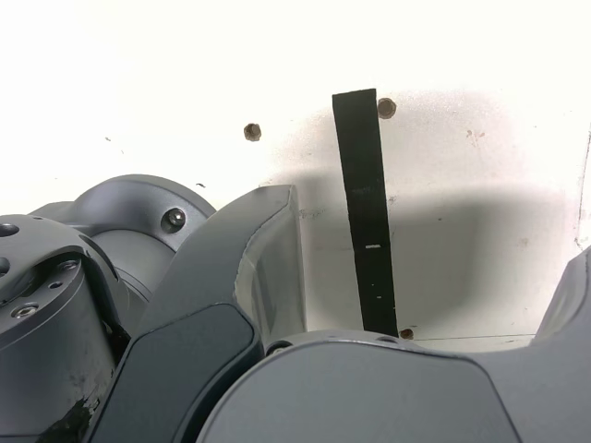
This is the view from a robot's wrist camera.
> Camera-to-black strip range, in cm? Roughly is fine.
Around 17 centimeters.
